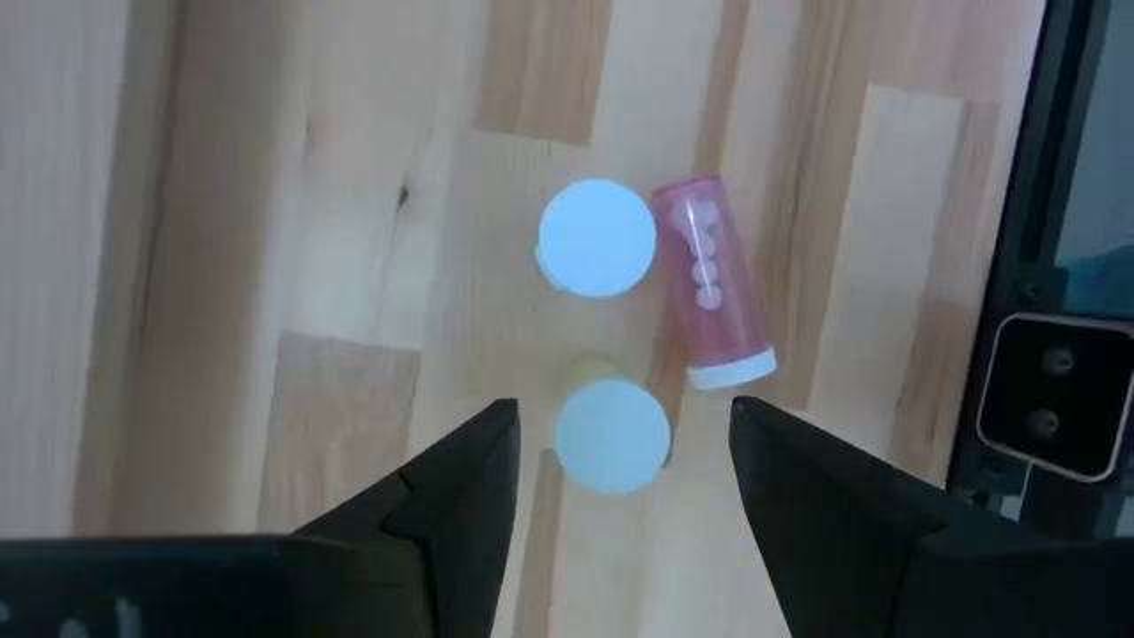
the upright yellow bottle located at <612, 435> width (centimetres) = 2.6
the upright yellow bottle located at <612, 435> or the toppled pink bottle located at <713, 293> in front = upright yellow bottle
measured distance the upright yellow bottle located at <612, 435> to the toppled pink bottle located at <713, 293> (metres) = 0.072
